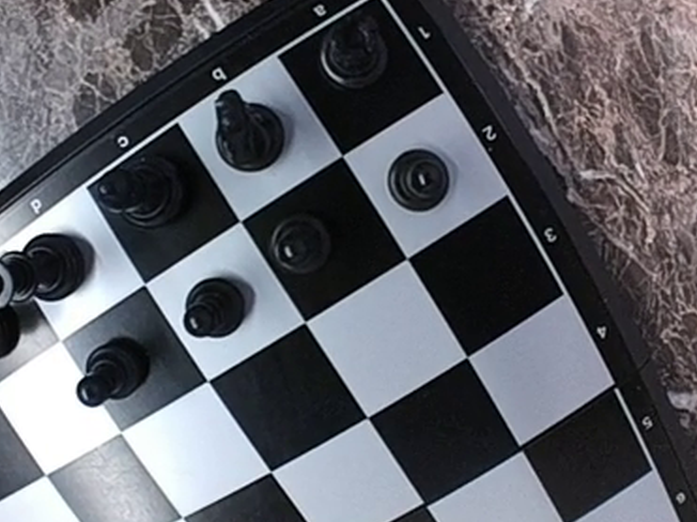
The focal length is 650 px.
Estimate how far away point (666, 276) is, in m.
0.18
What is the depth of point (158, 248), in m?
0.17
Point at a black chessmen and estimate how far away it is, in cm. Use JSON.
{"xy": [250, 136], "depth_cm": 14.9}
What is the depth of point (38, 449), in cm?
17.9
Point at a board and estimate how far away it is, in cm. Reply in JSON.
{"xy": [448, 385], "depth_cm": 16.8}
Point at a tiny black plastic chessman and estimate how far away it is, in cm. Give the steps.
Pixel: (350, 47)
Opposite edges: (320, 51), (386, 51)
Apparent size = 386 - 320 = 66 px
Physical size: about 1.7 cm
Distance from the camera = focal length * physical size / apparent size = 650 * 1.7 / 66 = 16.7 cm
